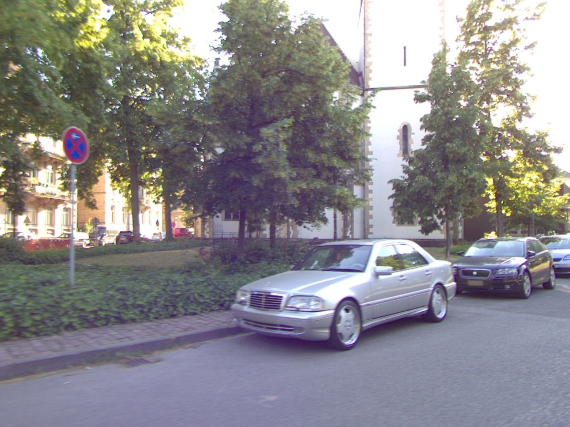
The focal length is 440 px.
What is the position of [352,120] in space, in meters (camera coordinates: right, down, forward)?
(1.71, -2.32, 11.58)

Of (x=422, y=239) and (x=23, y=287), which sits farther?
(x=422, y=239)

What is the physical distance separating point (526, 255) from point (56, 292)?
1060cm

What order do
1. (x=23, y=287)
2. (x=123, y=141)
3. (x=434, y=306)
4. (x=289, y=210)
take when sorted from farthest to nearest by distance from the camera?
(x=123, y=141)
(x=289, y=210)
(x=434, y=306)
(x=23, y=287)

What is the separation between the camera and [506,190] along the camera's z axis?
25.9m

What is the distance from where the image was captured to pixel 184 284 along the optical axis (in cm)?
775

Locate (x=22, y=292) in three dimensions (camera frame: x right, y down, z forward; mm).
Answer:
(-3861, 1129, 6059)

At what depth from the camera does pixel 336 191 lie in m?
9.86

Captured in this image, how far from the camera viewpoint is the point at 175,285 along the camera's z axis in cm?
773

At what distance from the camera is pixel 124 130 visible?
26.4 metres

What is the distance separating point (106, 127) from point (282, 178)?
66.5ft

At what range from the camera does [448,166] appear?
65.6 feet

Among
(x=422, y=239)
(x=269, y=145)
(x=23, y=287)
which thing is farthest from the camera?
(x=422, y=239)

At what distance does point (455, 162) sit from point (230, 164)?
12628 mm

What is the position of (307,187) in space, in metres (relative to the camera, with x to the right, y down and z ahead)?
(0.52, -0.59, 10.65)

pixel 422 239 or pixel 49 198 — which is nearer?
pixel 422 239

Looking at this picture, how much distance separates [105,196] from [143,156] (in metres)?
30.4

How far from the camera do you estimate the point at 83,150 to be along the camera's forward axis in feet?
23.6

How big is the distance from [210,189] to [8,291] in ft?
18.6

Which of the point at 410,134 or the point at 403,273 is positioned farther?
the point at 410,134

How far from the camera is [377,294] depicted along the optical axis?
21.3ft

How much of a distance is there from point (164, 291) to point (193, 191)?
382cm

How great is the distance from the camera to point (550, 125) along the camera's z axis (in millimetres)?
25480
